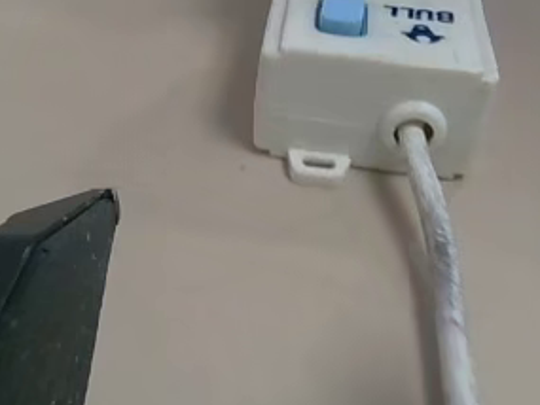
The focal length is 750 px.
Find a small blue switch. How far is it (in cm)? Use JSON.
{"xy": [338, 14], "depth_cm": 18.9}
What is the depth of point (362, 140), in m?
0.20
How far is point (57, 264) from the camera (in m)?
0.08
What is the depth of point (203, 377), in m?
0.15
